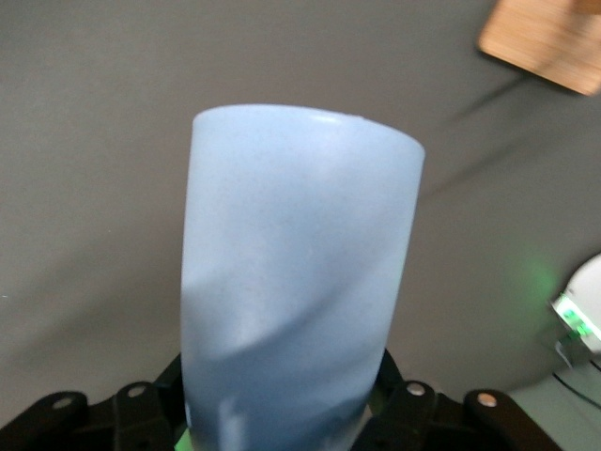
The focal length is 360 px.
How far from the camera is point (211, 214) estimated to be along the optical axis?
0.09 meters

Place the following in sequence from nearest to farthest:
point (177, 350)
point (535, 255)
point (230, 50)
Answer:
point (230, 50) < point (535, 255) < point (177, 350)

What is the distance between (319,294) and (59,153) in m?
0.49

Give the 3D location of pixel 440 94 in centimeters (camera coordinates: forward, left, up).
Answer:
(43.0, -16.4, 15.8)

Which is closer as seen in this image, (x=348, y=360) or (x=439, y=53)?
(x=348, y=360)

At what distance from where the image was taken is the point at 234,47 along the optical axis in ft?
1.31

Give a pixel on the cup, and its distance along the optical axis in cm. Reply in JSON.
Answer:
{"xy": [296, 282], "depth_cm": 8.5}

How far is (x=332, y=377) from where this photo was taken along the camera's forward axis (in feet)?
0.31

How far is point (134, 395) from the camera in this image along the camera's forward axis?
0.11 metres

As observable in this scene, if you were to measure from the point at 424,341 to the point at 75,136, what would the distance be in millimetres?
622

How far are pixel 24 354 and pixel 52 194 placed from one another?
34.3 centimetres

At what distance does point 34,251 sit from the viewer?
52.4cm

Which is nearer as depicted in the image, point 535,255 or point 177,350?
point 535,255

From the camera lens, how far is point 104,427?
10.1cm

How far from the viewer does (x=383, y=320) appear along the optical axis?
0.10 meters

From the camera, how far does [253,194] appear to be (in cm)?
8.1

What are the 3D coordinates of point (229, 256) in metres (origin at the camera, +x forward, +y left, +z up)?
(0.086, 0.017, -0.007)

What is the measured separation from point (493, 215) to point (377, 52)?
0.931ft
